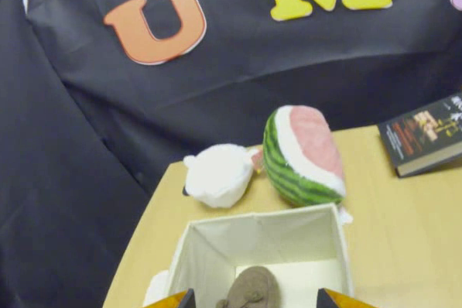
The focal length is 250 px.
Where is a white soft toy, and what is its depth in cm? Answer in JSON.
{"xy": [218, 173], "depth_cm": 49.2}
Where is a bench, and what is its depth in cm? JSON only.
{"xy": [440, 252], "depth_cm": 31.2}
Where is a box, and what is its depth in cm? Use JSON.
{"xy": [204, 248], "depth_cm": 30.9}
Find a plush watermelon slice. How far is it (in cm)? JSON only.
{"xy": [301, 154], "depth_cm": 41.5}
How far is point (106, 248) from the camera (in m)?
0.809
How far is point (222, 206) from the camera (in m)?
0.527
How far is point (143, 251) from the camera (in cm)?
50.5
